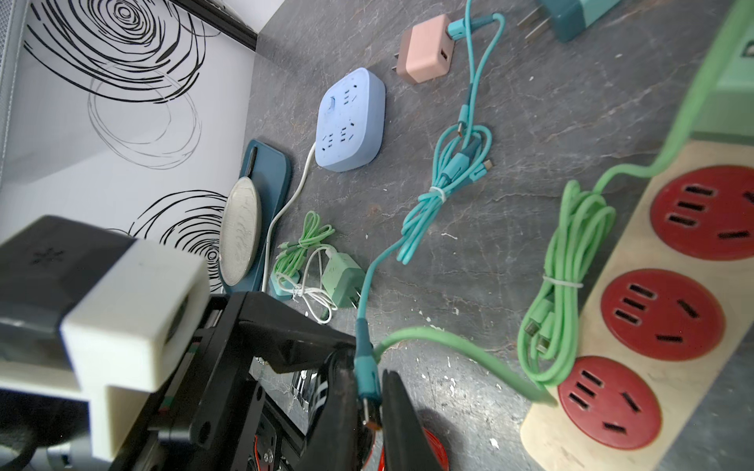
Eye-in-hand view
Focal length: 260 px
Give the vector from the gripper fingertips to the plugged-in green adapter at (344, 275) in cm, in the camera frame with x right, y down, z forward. (-2.7, -1.0, 18.4)
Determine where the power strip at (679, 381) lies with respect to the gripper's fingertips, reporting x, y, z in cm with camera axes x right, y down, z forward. (13.0, 0.7, 1.6)
